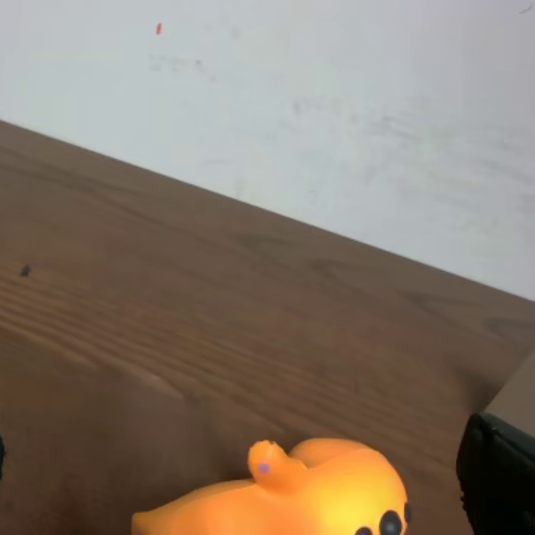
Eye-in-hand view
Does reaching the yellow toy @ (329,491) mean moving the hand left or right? right
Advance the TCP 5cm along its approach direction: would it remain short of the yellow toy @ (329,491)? Yes
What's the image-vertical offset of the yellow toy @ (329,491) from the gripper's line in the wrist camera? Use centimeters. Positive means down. 11.0
